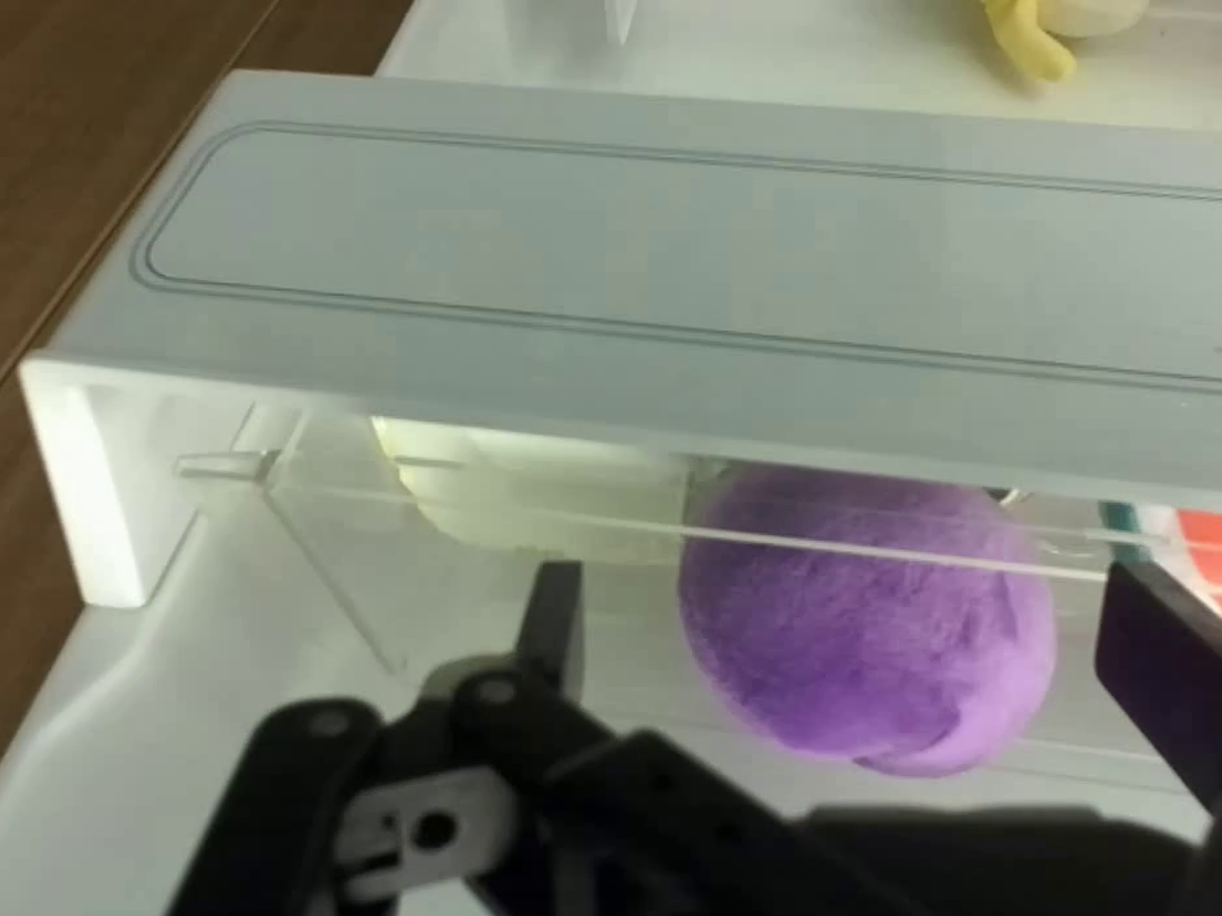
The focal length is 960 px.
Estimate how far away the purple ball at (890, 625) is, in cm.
18.8
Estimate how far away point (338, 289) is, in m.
0.176
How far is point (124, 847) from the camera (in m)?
0.233
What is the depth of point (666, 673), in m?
0.281
